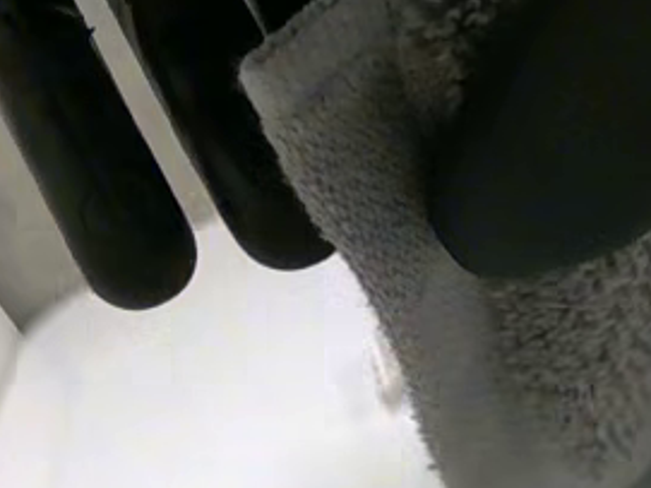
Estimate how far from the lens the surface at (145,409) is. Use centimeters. 50.5 cm
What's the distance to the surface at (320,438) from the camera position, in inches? 15.5 in
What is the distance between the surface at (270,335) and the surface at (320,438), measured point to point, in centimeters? 12.1 cm
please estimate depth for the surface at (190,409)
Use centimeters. 47.7 cm
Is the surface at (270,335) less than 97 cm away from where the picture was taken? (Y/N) Y
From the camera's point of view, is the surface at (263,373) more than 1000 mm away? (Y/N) N
